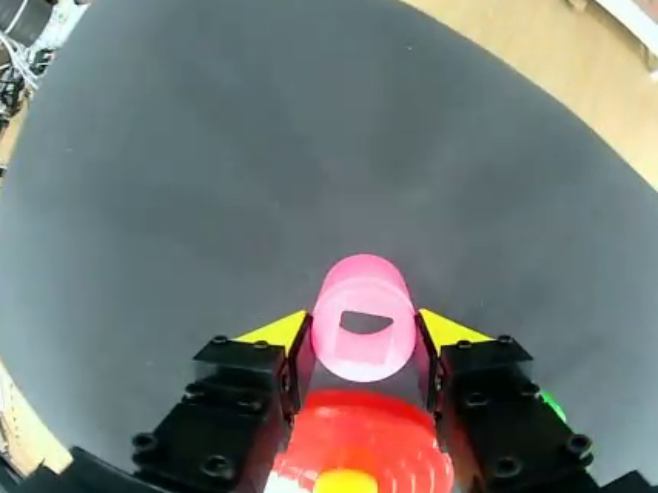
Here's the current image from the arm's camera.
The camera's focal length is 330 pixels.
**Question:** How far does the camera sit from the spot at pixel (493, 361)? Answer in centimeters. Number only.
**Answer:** 7.9

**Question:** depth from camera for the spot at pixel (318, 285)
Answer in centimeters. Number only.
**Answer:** 21.6

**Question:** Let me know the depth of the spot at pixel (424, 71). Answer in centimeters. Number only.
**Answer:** 19.5

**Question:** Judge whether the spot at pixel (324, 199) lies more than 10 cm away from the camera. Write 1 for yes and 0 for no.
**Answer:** 1

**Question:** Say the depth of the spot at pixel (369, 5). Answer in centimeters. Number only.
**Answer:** 19.5

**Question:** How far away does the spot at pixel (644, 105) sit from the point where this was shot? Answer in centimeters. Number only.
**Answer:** 73.1

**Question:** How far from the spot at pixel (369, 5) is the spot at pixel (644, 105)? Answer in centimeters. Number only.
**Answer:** 136.5

